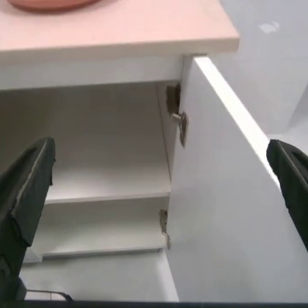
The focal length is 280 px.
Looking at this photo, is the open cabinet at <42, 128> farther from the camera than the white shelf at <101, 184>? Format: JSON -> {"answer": true}
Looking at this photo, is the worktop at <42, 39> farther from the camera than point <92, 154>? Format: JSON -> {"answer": false}
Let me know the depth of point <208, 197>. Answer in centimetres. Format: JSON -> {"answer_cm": 38.9}
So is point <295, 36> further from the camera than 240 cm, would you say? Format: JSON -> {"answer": false}
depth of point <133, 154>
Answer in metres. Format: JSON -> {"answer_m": 0.670}
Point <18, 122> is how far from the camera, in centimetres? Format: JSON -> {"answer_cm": 71.9}
